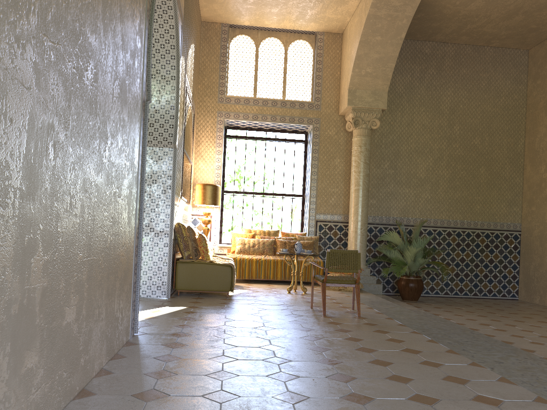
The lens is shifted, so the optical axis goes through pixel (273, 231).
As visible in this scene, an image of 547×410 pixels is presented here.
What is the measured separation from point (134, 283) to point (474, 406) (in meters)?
4.16

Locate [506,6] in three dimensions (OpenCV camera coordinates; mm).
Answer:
(6387, -6174, 12986)

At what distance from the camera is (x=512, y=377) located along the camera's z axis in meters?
5.09

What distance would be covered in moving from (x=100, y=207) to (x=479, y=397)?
391cm

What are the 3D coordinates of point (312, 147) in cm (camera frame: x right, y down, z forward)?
(123, -267, 1507)

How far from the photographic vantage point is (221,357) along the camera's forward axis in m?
5.32

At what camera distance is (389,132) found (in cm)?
1532

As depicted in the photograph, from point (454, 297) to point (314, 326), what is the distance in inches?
381

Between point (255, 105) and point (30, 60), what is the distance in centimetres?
1256

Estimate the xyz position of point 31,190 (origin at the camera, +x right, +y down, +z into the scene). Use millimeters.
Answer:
(-1455, -244, 2841)

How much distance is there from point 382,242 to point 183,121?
25.1 ft

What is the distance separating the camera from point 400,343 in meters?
6.52

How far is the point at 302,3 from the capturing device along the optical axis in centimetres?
1334

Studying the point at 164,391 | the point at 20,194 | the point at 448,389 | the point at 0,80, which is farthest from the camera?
the point at 448,389

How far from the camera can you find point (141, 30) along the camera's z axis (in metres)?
5.80

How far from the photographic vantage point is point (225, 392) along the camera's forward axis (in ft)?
13.7

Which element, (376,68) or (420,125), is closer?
(376,68)

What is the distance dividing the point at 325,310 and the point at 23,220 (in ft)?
21.2

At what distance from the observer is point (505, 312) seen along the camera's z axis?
12628 millimetres

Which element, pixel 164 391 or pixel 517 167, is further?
pixel 517 167

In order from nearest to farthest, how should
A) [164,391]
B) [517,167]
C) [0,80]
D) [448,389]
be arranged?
[0,80] < [164,391] < [448,389] < [517,167]

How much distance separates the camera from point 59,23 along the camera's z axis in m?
3.16

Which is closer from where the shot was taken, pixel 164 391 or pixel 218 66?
pixel 164 391
